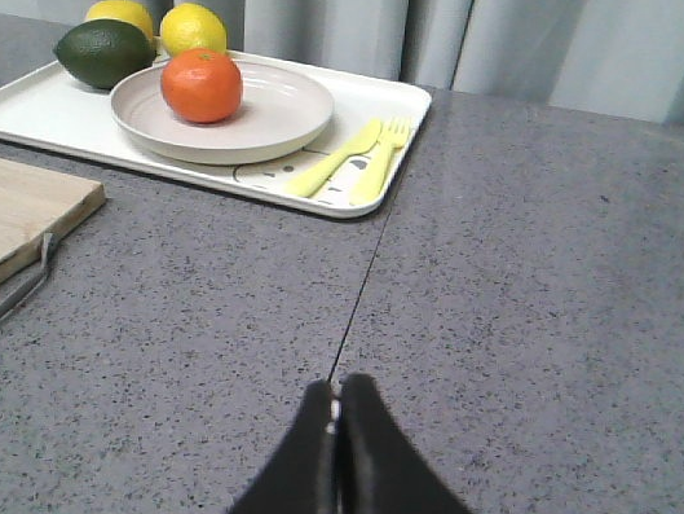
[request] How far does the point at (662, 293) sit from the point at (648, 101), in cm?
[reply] roughly 33 centimeters
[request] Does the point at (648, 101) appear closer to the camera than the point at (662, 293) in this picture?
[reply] no
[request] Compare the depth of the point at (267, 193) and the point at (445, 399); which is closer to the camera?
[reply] the point at (445, 399)
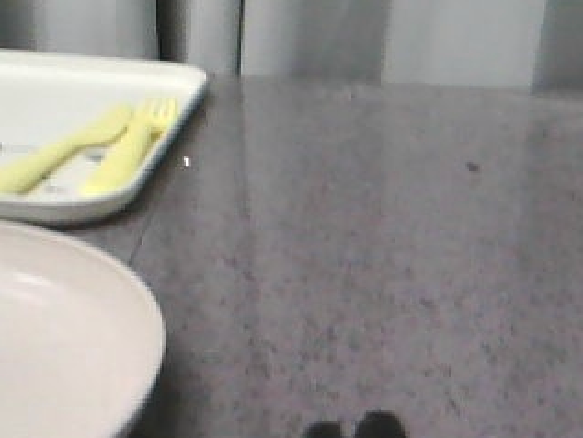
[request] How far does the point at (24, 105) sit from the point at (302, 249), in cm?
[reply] roughly 26 centimeters
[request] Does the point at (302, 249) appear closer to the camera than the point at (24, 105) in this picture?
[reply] yes
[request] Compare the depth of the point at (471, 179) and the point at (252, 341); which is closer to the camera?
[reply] the point at (252, 341)
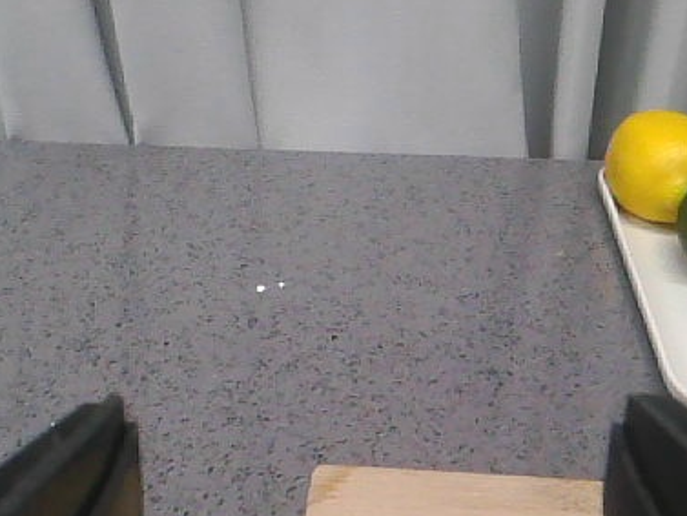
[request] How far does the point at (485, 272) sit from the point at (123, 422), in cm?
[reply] roughly 40 centimeters
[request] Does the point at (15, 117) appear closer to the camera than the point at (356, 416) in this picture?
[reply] no
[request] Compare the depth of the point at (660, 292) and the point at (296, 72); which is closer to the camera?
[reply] the point at (660, 292)
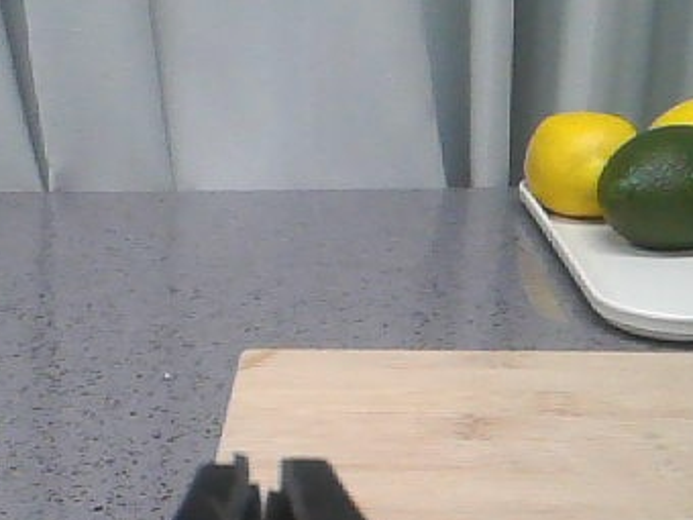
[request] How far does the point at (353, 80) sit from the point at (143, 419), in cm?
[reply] roughly 38 centimeters
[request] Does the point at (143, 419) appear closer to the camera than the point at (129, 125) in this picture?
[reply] yes
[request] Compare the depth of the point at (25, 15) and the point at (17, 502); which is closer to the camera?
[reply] the point at (17, 502)
